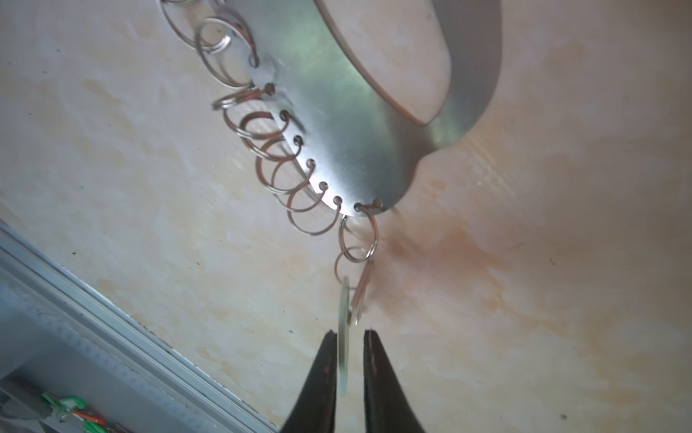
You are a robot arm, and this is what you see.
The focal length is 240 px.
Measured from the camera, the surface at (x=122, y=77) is 10.9 centimetres away.
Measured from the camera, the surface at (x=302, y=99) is 9.5 centimetres away.
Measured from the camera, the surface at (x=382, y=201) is 10.6 centimetres away.
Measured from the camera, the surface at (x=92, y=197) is 14.8 centimetres away.
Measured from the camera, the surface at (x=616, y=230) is 9.0 centimetres away.
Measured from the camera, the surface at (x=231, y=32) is 9.1 centimetres away.
